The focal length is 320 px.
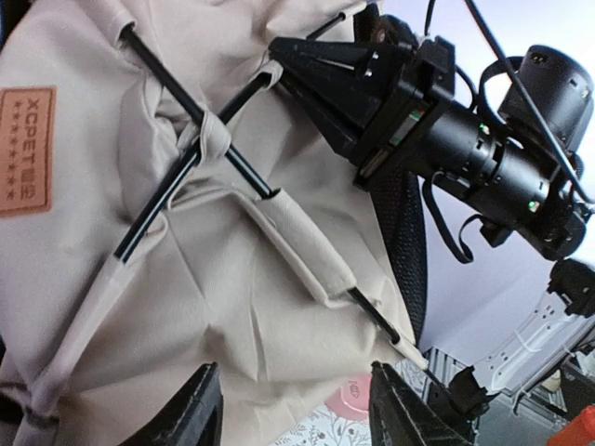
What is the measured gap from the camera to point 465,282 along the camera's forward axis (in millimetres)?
621

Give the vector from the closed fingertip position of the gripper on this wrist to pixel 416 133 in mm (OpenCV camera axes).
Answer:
(61, -95, 53)

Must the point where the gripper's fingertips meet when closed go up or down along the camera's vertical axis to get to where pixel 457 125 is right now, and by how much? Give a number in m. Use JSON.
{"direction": "up", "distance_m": 0.103}

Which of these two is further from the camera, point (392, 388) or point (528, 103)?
point (528, 103)

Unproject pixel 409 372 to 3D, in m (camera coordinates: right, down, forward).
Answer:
(0.245, 0.327, 0.591)

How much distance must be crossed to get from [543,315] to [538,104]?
1.207ft

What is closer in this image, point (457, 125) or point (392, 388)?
point (392, 388)

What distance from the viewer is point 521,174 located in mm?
158

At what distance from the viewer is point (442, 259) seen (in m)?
0.63

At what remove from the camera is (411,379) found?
0.57 m

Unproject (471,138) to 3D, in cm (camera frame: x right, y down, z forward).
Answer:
(9.9, -4.5, 15.5)

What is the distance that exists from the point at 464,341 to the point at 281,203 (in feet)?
2.39

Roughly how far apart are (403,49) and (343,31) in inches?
2.76

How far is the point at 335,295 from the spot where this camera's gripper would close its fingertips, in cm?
8.4

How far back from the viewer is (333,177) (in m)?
0.21

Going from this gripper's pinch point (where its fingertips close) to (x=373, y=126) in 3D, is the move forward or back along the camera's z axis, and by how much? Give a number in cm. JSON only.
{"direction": "forward", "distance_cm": 6.2}

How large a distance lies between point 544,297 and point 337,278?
0.41m

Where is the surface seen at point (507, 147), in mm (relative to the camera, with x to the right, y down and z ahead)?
(128, -43, 157)

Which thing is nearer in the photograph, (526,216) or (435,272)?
(526,216)

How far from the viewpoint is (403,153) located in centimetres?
16.2

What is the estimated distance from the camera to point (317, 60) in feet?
0.57

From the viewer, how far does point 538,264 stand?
54.4cm

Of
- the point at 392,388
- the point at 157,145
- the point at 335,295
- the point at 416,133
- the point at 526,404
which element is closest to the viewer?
the point at 392,388

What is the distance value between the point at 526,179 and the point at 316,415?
45.2 cm

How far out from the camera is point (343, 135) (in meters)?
0.17

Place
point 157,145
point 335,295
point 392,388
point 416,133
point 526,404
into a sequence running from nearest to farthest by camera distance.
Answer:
point 392,388
point 157,145
point 416,133
point 335,295
point 526,404

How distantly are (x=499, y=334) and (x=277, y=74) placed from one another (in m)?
0.77
